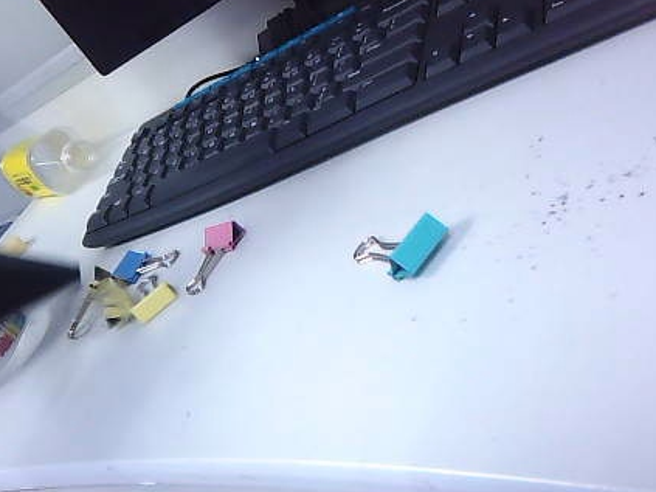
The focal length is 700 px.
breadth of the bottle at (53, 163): 6.3 centimeters
